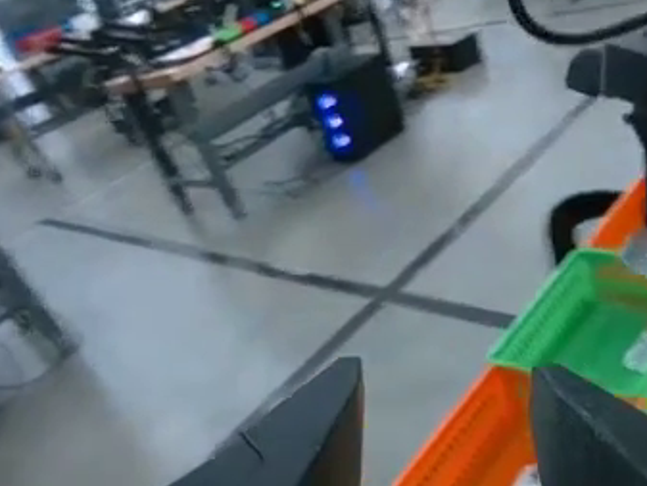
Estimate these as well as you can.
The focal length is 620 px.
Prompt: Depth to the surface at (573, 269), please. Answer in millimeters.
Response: 502 millimeters

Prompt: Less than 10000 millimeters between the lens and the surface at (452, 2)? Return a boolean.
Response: true

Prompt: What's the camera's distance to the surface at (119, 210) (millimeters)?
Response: 4531 millimeters

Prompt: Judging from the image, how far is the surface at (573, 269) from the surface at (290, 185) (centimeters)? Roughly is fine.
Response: 328 centimeters

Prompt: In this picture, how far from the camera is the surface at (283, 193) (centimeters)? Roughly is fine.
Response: 369 centimeters

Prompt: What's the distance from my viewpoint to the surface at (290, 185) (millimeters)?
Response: 3743 millimeters

